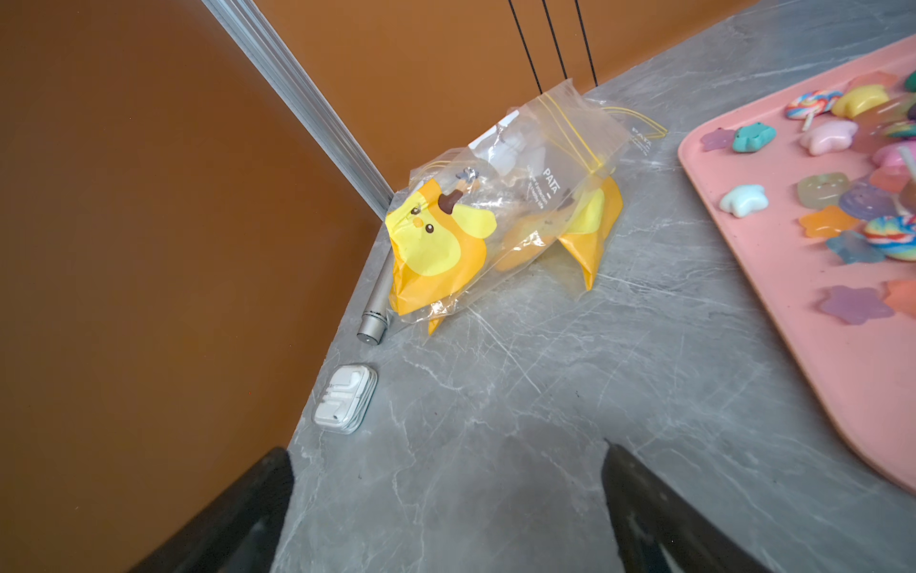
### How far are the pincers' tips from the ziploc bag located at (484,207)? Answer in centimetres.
21.0 cm

